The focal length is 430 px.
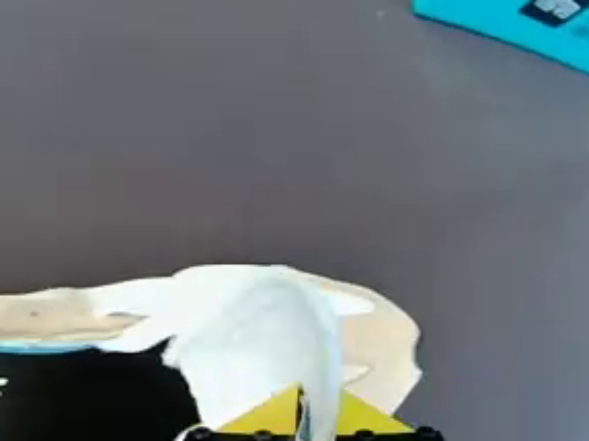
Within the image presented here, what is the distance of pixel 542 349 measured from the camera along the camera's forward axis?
28.2 centimetres

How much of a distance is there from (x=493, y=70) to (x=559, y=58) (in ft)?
0.35

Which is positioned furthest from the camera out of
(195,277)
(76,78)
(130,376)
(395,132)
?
(395,132)

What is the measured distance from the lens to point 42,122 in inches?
8.24

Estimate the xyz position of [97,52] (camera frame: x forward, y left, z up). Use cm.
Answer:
(22.6, 11.9, 10.1)

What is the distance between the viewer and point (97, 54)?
226 millimetres

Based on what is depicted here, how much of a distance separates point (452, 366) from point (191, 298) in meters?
0.17

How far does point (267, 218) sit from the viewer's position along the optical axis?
23.8 cm

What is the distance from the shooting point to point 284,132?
0.827 ft

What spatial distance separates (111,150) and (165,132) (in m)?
0.03

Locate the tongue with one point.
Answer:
(245, 331)

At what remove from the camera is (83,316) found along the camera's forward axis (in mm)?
166

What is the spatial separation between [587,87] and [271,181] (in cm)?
37.6

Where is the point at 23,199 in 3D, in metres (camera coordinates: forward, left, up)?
(0.199, 0.145, 0.012)

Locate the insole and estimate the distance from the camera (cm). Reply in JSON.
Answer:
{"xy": [19, 411], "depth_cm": 14.9}

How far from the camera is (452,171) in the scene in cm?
28.5

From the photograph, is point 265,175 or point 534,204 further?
point 534,204

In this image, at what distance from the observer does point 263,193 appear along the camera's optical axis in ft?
0.79

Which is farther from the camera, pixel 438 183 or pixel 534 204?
pixel 534 204
